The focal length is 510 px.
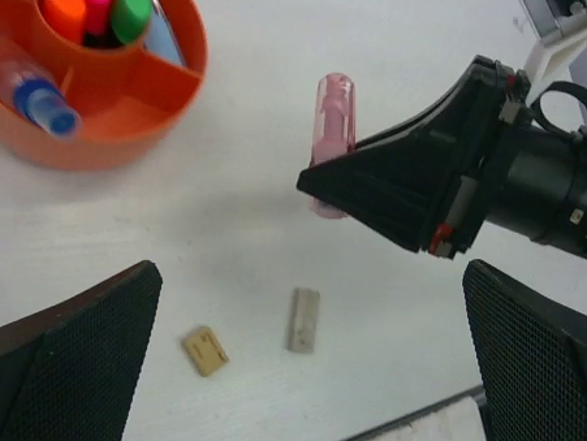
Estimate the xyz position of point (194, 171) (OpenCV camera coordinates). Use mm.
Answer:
(-82, -41, 431)

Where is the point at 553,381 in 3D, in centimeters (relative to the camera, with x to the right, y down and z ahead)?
(4.8, 3.0, 8.9)

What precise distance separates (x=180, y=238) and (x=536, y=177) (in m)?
0.27

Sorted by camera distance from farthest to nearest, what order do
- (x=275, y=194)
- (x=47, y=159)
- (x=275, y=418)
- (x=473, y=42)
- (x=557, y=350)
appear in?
(x=473, y=42), (x=275, y=194), (x=275, y=418), (x=47, y=159), (x=557, y=350)

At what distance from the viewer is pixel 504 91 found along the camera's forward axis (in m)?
0.22

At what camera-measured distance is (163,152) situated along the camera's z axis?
0.42m

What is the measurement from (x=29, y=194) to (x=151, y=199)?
8.4cm

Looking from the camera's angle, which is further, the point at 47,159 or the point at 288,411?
the point at 288,411

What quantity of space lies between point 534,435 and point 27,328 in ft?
0.33

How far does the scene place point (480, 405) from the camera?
20.00 inches

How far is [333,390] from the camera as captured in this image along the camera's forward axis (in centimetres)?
44.4

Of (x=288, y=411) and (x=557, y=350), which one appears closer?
(x=557, y=350)

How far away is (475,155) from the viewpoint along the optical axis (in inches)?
9.31

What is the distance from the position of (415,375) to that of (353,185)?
0.925 ft

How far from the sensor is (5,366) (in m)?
0.09

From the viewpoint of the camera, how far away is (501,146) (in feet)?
0.75

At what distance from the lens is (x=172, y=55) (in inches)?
14.31

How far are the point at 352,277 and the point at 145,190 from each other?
0.20 meters

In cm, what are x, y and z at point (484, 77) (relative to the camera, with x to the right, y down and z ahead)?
(8.7, -6.5, 22.4)

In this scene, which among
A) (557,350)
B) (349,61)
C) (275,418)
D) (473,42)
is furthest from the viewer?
(473,42)

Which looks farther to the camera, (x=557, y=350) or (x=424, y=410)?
(x=424, y=410)

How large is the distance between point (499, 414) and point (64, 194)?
0.35 metres

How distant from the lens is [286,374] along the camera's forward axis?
428 mm
